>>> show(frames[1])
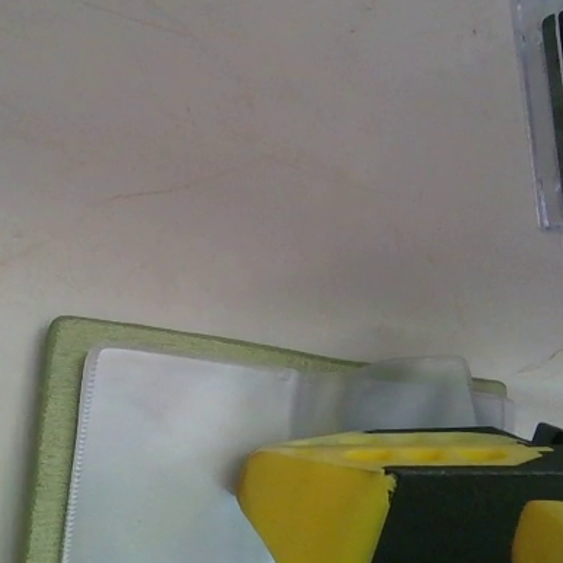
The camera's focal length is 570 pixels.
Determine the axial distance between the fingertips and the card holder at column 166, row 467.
That'd be 4.3 centimetres.
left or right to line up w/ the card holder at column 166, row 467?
left
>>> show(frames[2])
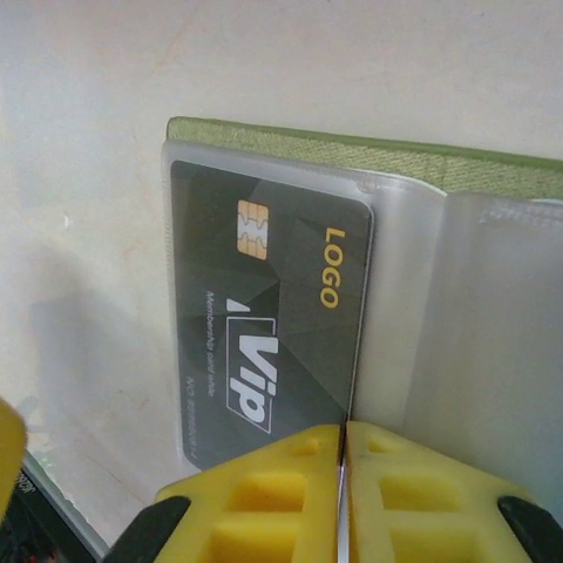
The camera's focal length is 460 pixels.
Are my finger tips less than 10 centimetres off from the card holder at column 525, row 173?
yes
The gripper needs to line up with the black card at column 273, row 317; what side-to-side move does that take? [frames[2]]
My estimate is 1.4 centimetres left.
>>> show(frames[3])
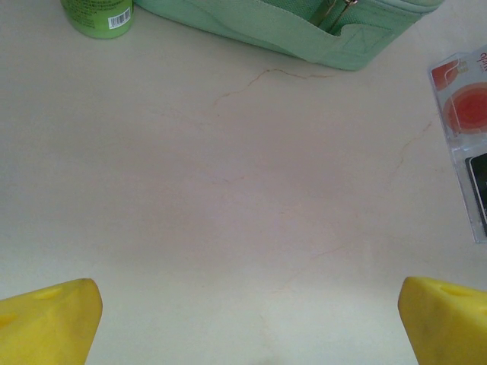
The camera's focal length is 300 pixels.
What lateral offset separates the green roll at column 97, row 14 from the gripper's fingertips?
10.4 centimetres left.
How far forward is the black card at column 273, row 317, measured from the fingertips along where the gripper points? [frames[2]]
About 1.4 centimetres.
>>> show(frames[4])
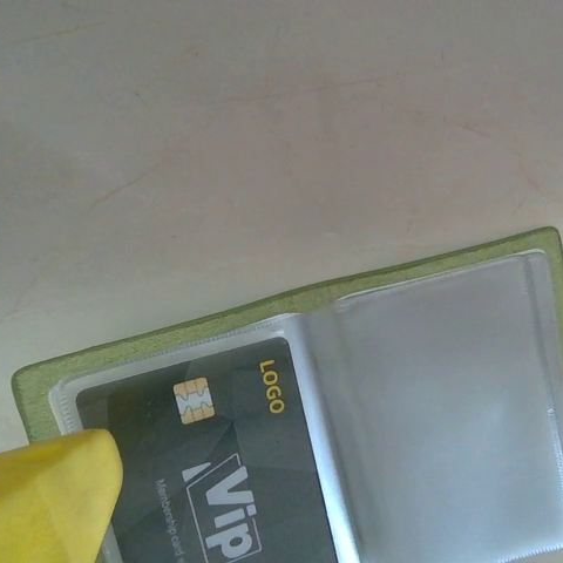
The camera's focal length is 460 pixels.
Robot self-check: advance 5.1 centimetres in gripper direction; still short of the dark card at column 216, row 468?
no
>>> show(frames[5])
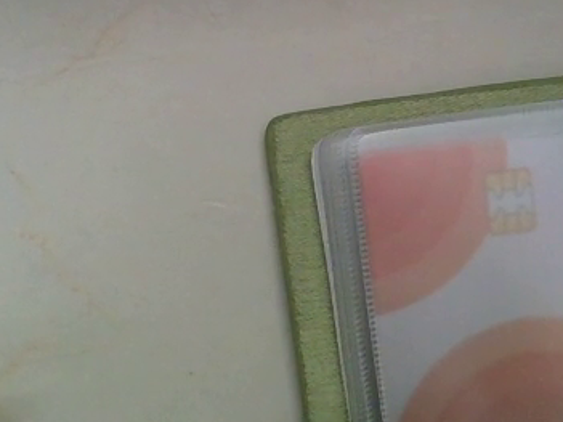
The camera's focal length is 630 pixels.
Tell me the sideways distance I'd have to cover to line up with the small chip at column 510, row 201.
4.0 centimetres right, more or less.
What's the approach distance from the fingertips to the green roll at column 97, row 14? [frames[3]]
About 16.3 centimetres.
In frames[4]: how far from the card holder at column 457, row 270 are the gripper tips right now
It's 7.2 centimetres.
